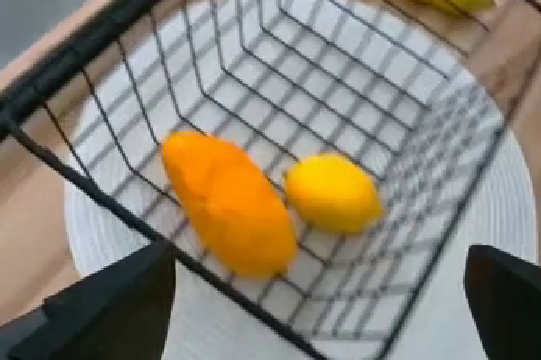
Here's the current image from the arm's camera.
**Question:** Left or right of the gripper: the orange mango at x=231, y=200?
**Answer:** left

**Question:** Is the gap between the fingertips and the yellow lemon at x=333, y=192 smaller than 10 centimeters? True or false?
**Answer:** False.

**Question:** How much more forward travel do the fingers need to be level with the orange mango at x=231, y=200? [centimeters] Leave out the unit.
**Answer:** 19.8

